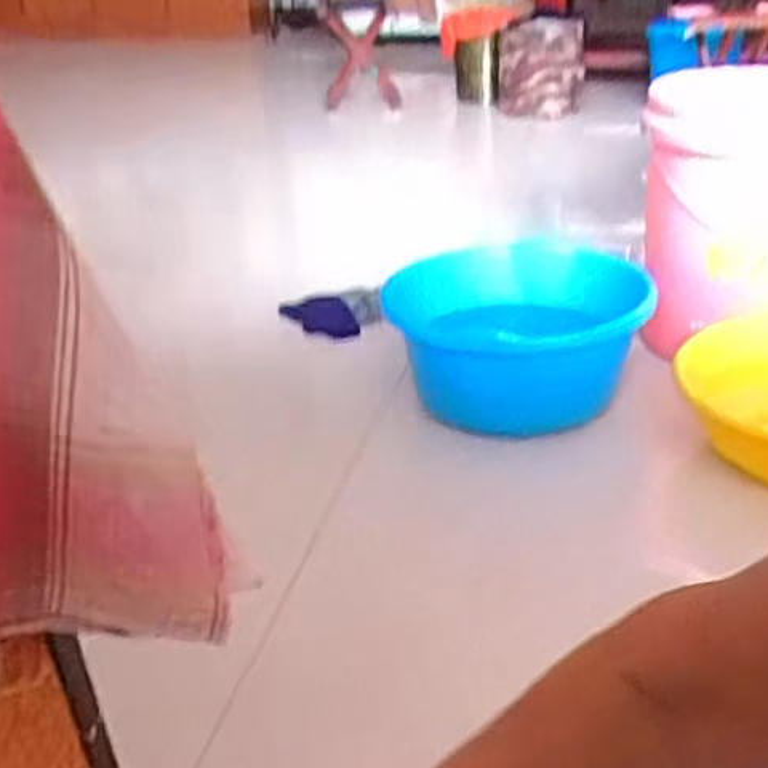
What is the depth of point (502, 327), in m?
1.213
